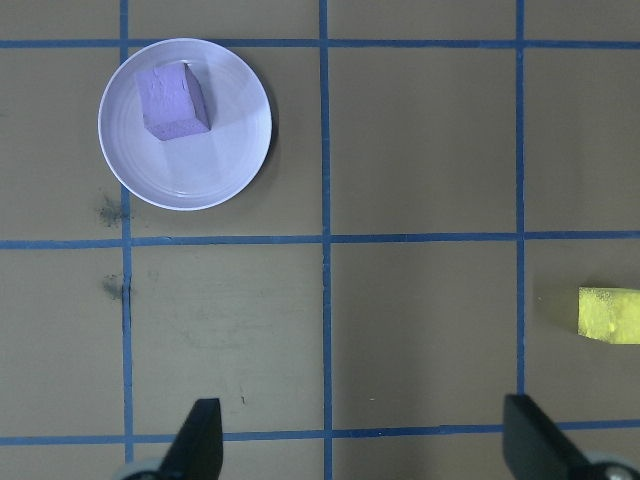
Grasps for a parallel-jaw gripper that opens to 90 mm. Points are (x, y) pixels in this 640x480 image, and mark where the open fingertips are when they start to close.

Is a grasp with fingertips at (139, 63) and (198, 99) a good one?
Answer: No

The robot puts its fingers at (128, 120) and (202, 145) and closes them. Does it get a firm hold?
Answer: No

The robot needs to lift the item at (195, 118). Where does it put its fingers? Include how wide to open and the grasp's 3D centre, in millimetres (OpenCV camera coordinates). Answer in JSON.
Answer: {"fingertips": [[136, 91], [211, 114]], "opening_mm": 88, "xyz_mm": [-172, -152, 525]}

